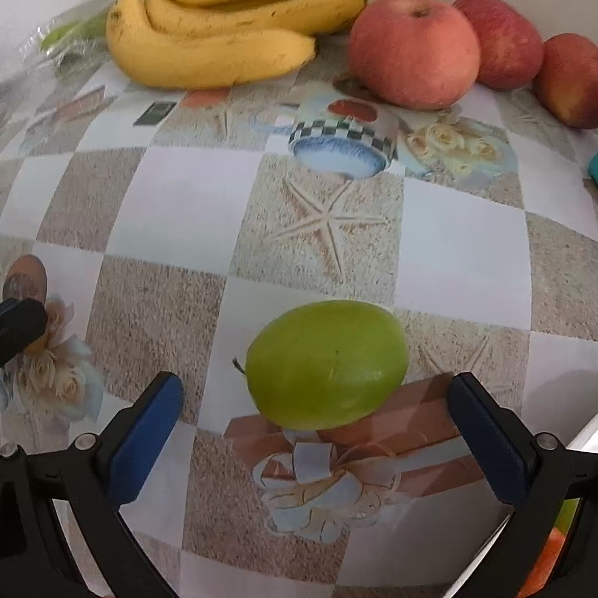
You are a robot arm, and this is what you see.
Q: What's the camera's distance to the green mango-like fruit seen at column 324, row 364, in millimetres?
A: It's 78mm away.
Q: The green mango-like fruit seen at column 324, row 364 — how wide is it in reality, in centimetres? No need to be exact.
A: About 5cm across.
